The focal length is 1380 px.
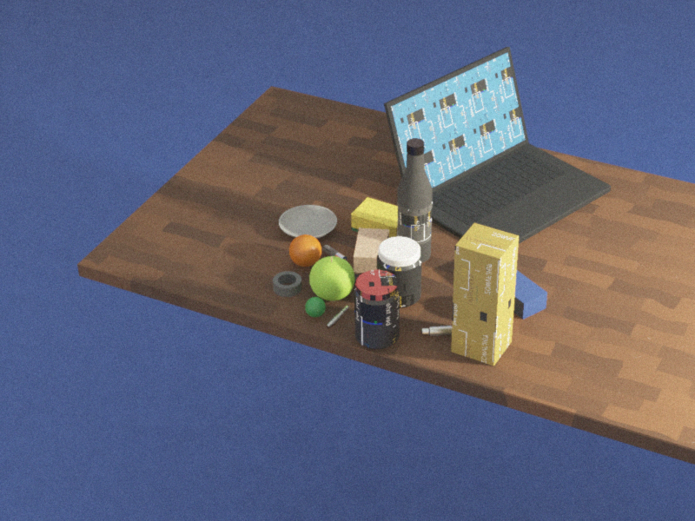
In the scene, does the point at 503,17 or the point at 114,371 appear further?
the point at 503,17

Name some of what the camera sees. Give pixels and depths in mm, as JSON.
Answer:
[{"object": "ball", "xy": [315, 306], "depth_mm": 2290}]

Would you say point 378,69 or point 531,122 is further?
point 378,69

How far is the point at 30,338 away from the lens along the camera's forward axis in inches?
141.88

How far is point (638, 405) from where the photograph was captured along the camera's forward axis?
2.122 m

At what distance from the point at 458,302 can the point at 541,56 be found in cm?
280.3

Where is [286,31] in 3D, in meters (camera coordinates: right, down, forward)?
(-0.222, -0.831, 5.003)

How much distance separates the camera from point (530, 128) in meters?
4.419

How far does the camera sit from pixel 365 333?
87.47 inches

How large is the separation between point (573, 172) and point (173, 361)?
4.306 ft

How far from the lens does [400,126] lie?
251.9 cm

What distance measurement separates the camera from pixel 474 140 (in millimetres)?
2639

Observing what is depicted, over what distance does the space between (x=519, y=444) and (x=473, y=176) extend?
0.875 metres

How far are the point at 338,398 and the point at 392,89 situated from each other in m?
1.556

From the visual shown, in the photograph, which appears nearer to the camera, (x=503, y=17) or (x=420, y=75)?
(x=420, y=75)

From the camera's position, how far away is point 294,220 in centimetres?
253.6

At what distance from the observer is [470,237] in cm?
212.4

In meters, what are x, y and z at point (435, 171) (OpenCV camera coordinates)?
(0.166, -0.167, 2.588)
